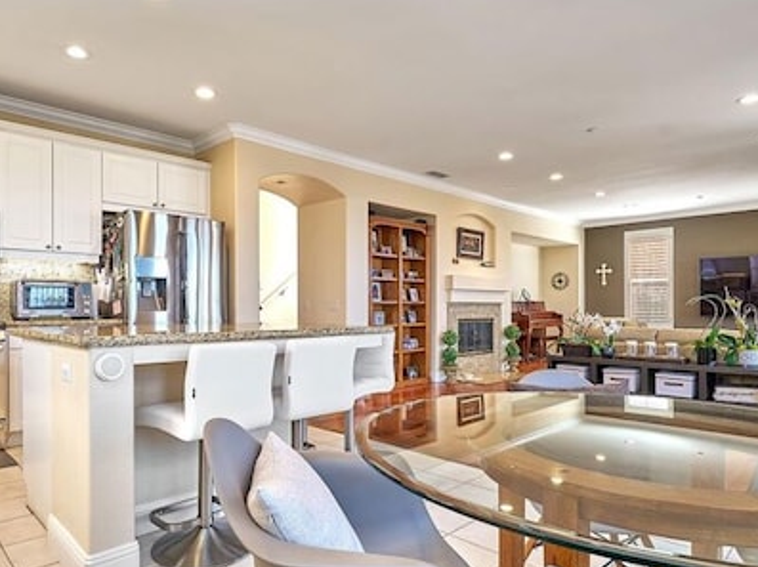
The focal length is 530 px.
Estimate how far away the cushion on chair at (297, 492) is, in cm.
111.7
